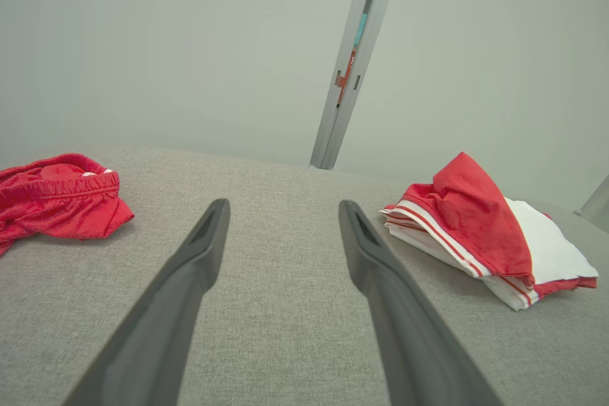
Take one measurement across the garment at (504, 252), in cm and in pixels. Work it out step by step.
Physical span ≈ 17.0 cm
Opposite edges: (415, 184), (555, 291)
Span in pixels = √((555 − 415)² + (291 − 184)²) = 176 px
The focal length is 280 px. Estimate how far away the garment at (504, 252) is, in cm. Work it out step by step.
Distance from the camera = focal length × physical span ÷ span in pixels = 280 × 17.0 ÷ 176 = 27.0 cm
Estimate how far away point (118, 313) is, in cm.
19.5
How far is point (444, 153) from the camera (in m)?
0.793
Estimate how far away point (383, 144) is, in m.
0.771
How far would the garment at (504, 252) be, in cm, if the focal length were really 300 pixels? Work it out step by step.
Distance from the camera = focal length × physical span ÷ span in pixels = 300 × 17.0 ÷ 176 = 29.0 cm
